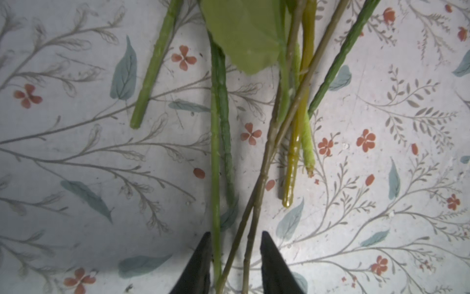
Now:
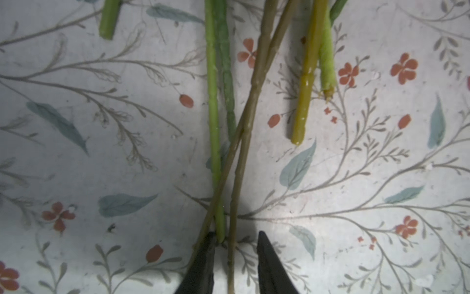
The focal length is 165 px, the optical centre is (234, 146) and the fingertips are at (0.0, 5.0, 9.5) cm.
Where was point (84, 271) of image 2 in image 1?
out of view
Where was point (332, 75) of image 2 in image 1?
[312, 156]
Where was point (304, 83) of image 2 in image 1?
[291, 161]
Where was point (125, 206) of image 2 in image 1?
[143, 267]
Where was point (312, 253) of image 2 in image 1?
out of view
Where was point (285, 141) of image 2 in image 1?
[279, 201]
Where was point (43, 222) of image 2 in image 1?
[64, 288]
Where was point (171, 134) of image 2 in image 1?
[185, 200]
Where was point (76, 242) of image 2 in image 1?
out of view
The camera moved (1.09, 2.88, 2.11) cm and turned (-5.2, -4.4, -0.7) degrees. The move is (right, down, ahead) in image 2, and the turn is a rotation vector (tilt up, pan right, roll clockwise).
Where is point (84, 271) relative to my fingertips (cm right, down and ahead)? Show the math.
In image 1: out of view, so can't triangulate
Depth: about 9.3 cm
Right of the camera: about -8.6 cm
Down from the camera: about 6.6 cm
From the fingertips = (right, down, depth) - fingertips = (-8.6, 6.6, 9.3) - (0.0, 5.0, 9.5) = (-8.6, 1.6, -0.2) cm
Would closing now pinch that exact spot? no
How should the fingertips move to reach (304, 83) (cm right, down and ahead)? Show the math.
In image 1: (291, 161)
Lens distortion: small, but non-square pixels can throw off triangulation
Depth: about 8.7 cm
Right of the camera: about 3.7 cm
Down from the camera: about -3.1 cm
From the fingertips = (right, down, depth) - fingertips = (3.7, -3.1, 8.7) - (0.0, 5.0, 9.5) = (3.7, -8.1, -0.8) cm
Would closing now pinch that exact spot? no
